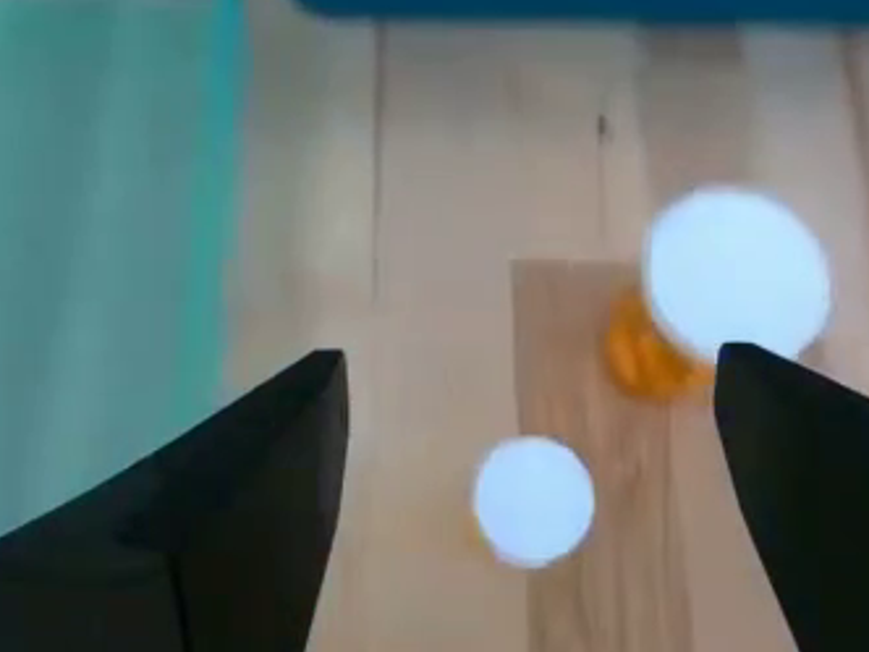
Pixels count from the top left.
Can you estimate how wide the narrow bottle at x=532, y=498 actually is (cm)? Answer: 2.6 centimeters.
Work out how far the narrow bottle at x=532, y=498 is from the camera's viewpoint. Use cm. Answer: 18.1 centimeters.
